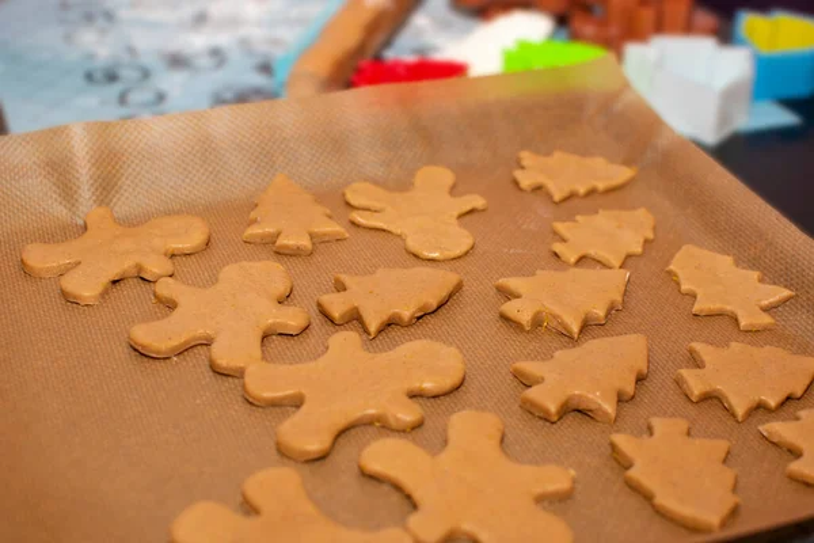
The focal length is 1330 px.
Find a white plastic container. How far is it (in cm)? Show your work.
Location: (693, 83)
Edge pixels: (624, 52), (748, 109)
Span in pixels = √((748 − 624)² + (109 − 52)²) = 136 px
True span ≈ 8.6 cm
Depth = focal length × true span ÷ span in pixels = 1330 × 8.6 ÷ 136 = 84.1 cm
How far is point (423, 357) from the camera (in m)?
0.590
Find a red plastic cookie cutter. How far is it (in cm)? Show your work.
Location: (404, 71)
Edge pixels: (353, 75), (466, 67)
Span in pixels = √((466 − 353)² + (75 − 67)²) = 113 px
True span ≈ 7.0 cm
Depth = focal length × true span ÷ span in pixels = 1330 × 7.0 ÷ 113 = 82.4 cm
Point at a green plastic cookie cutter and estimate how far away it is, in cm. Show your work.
Location: (548, 54)
Edge pixels: (504, 59), (605, 50)
Span in pixels = √((605 − 504)² + (59 − 50)²) = 101 px
True span ≈ 6.5 cm
Depth = focal length × true span ÷ span in pixels = 1330 × 6.5 ÷ 101 = 85.6 cm
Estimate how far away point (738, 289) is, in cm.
63.4
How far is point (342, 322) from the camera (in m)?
0.616
